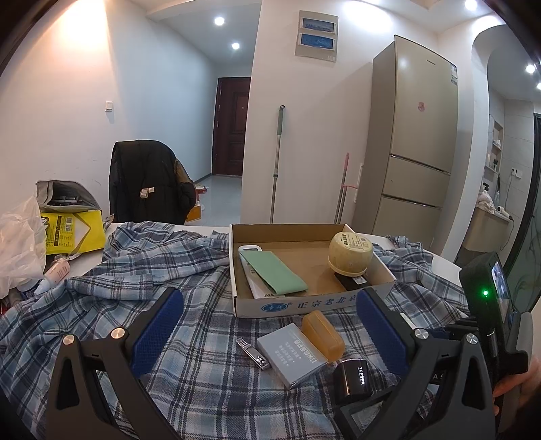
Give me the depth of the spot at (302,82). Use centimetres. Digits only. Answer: 128.4
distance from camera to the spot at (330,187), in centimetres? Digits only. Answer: 159.4
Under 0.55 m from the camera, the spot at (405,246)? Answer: Yes.
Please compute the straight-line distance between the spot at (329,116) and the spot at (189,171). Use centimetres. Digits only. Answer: 259.2
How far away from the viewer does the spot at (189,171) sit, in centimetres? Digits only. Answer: 323.0
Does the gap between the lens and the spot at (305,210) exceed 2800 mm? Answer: No.
